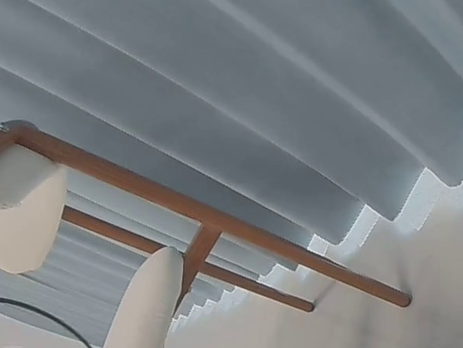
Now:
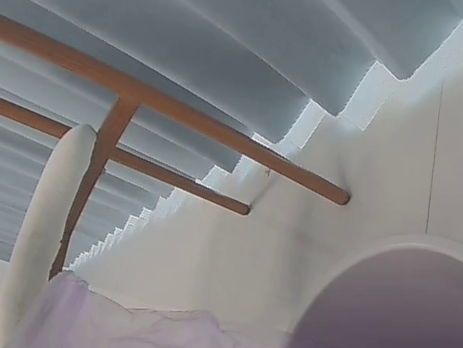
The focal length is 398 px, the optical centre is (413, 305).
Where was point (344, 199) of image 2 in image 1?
[406, 302]
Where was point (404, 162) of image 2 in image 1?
[459, 265]
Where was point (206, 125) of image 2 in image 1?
[272, 242]
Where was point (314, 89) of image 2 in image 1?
[369, 196]
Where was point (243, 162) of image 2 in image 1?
[305, 267]
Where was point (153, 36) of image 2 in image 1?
[220, 154]
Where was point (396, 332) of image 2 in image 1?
out of view
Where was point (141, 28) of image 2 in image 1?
[209, 148]
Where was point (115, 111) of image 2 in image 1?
[200, 236]
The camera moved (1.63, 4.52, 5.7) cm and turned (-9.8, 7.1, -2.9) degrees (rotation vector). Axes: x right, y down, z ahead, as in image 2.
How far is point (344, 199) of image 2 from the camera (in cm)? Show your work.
In image 1: (406, 302)
Lens distortion: small
Without the rotation = (406, 302) rotated by (9.8, -7.1, 2.9) degrees = (358, 231)
Shift in y = 231 − 199 = 32 px
Pixels from centre = 231 − 305 = -74 px
Depth = (focal length × move down − pixels from centre × move ahead) / shift = (398 × 4.52 − (-74) × 5.7) / 32 = (1798.96 − (-421.8)) / 32 = 2220.76 / 32 = 69.4 cm
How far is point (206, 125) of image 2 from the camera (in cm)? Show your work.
In image 1: (272, 242)
Lens distortion: too large to triangulate
Depth ≈ 47.3 cm
